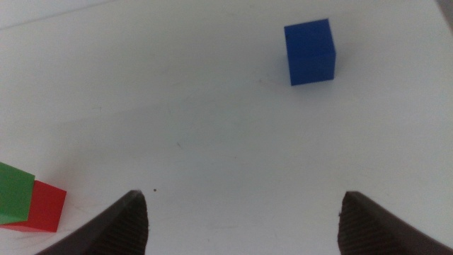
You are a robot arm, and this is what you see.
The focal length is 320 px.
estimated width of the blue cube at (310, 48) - 2.0 inches
